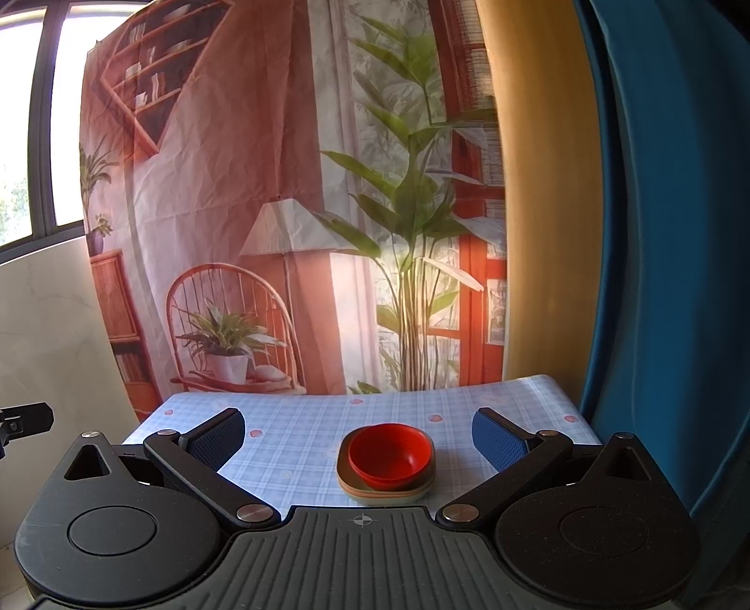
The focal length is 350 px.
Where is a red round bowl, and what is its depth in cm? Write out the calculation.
Pixel: (389, 456)
Opposite edges: (348, 457), (431, 457)
Apparent size = 431 - 348 = 83 px
Physical size ≈ 11.8 cm
Distance from the camera = focal length · physical size / apparent size = 350 · 11.8 / 83 = 49.8 cm
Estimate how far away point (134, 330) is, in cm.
97.4
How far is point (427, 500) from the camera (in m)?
0.46
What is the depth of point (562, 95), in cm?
57.6
